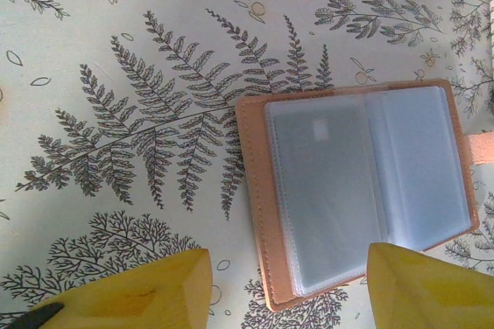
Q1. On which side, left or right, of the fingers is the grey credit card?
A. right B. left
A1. A. right

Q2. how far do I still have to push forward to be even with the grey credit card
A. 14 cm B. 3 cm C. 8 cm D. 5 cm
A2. C. 8 cm

